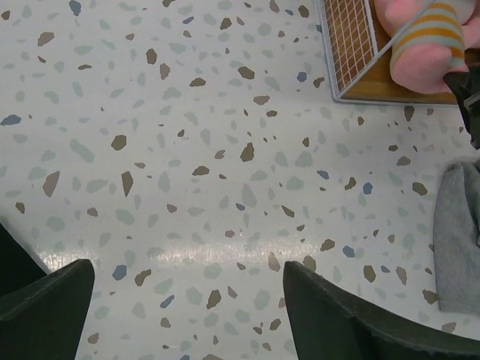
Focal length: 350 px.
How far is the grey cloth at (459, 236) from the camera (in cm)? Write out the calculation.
Real span ≈ 17.6 cm
Endpoints: (459, 163), (459, 312)
Span in the image = 312 − 163 = 149 px
Depth = focal length × real span ÷ span in the image = 350 × 17.6 ÷ 149 = 41.3 cm
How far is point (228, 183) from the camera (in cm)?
37.5
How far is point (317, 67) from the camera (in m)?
0.431
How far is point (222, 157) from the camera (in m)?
0.380
